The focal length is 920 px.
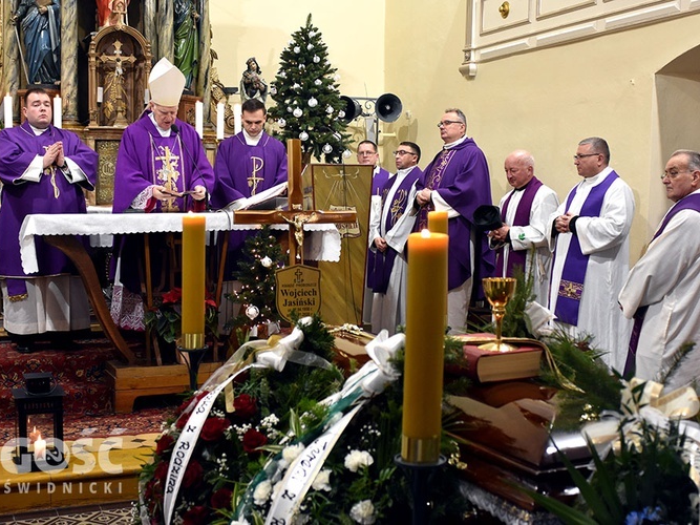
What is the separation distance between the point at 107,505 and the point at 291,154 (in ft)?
5.79

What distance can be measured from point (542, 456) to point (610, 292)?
4.90m

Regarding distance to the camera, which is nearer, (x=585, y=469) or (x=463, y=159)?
(x=585, y=469)

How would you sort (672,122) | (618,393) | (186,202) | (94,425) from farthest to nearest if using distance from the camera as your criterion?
1. (672,122)
2. (186,202)
3. (94,425)
4. (618,393)

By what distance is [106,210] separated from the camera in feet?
23.0

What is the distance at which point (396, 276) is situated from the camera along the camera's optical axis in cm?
755

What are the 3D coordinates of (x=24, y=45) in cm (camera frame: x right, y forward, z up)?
(-293, 826, 195)

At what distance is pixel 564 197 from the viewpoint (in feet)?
24.3

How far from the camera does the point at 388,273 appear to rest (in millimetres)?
7604

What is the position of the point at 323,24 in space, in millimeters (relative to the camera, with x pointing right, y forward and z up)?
(-298, 10424, 2703)

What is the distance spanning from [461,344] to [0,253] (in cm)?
467

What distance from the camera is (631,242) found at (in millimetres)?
6622

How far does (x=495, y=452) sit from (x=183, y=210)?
426cm

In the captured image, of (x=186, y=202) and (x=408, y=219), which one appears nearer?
(x=186, y=202)

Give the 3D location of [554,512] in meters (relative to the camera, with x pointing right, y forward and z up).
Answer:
(0.25, 1.12, -0.31)

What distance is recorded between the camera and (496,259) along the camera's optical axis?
705 cm

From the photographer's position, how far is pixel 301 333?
6.22ft

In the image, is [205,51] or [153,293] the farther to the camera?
[205,51]

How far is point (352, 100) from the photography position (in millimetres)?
9445

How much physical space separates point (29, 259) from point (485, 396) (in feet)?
12.1

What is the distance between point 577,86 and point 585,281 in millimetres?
1924

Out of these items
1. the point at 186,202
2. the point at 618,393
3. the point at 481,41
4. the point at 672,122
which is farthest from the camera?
the point at 481,41

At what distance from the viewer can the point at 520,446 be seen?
1356mm
